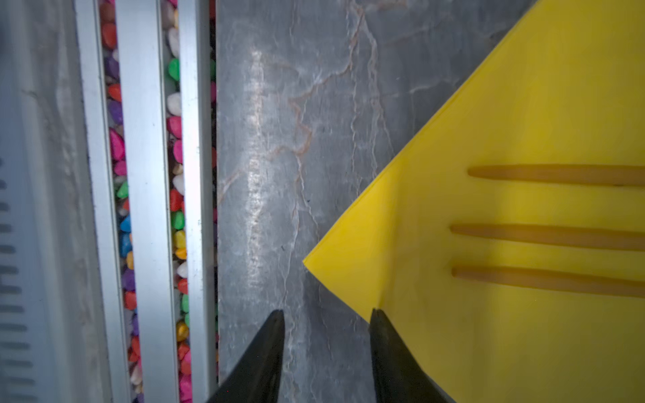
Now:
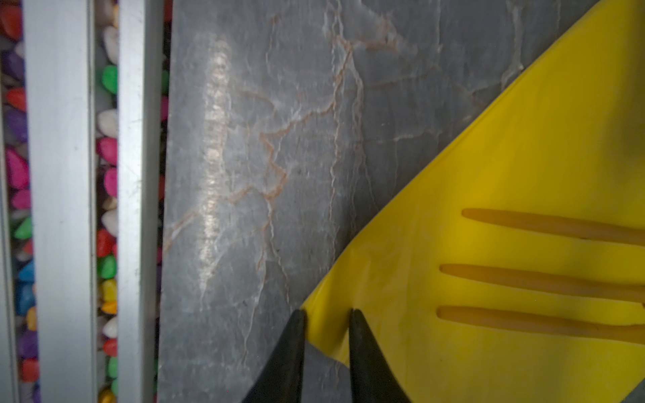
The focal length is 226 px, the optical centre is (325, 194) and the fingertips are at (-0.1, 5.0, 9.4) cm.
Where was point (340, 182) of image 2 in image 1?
[360, 136]
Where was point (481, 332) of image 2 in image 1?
[505, 291]
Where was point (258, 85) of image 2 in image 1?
[284, 57]
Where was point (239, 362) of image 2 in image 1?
[280, 300]
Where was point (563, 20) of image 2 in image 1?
out of view
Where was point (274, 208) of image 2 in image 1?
[303, 163]
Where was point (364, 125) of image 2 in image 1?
[380, 81]
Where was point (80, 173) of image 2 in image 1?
[157, 143]
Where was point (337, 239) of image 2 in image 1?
[360, 189]
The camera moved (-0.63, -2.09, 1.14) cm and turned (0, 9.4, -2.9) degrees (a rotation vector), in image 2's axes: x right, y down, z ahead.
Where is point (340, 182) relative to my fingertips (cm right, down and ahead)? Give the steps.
Match in image 1: (360, 136)
Lens distortion: small
With the camera's turn undone = (360, 136) rotated by (0, -9.4, 2.9) degrees = (326, 138)
Disparity in y = 138 - 182 = -44 px
Pixels from centre = 138 - 194 = -56 px
Depth = (focal length * move down - pixels from centre * move ahead) / disparity = (226 * (-2.09) - (-56) * 1.14) / (-44) = (-472.34 - (-63.84)) / (-44) = -408.5 / (-44) = 9.3 cm
Right of the camera = (x - centre x) * depth / focal length = (340 - 325) * 9.3 / 226 = 0.6 cm
Down from the camera = (y - centre y) * depth / focal length = (182 - 194) * 9.3 / 226 = -0.5 cm
Offset = (right, down, depth) - fingertips = (0.6, -0.5, 9.3) - (-0.1, 5.0, 9.4) = (0.7, -5.5, -0.1) cm
Between the fingers? no
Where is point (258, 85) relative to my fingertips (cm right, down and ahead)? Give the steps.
Match in image 1: (284, 57)
Lens distortion: small, but non-square pixels can throw off triangulation
Depth by eye: about 9.0 cm
Right of the camera: about -2.7 cm
Down from the camera: about -4.0 cm
Offset = (right, down, depth) - fingertips = (-2.7, -4.0, 9.0) - (-0.1, 5.0, 9.4) = (-2.6, -9.0, -0.4) cm
Between the fingers? no
